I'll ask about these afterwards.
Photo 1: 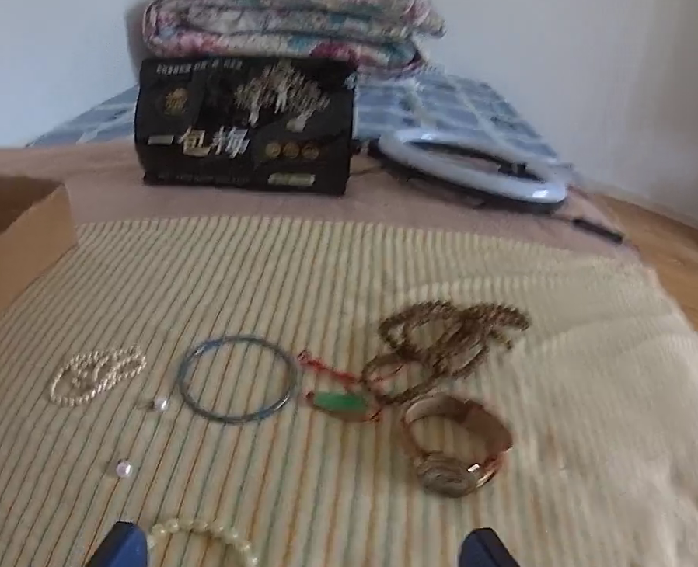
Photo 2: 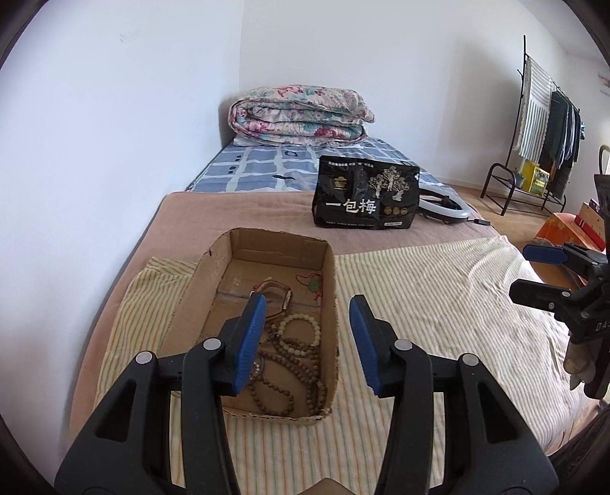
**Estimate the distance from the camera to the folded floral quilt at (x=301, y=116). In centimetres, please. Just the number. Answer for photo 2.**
106.0

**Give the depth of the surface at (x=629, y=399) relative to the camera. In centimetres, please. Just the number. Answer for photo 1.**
30.1

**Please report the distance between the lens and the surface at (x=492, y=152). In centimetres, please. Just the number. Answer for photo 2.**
164.8

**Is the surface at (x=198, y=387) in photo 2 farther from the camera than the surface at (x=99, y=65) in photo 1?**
No.

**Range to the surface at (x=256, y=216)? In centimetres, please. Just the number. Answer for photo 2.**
52.3

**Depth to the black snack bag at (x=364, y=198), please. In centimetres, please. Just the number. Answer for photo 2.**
48.3

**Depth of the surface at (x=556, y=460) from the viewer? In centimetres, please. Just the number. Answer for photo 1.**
25.1

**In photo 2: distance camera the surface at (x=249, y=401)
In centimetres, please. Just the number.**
20.5

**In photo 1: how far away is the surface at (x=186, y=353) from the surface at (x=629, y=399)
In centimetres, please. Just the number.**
31.3

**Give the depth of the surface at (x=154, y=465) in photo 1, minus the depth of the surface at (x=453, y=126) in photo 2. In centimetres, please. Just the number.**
-131.2

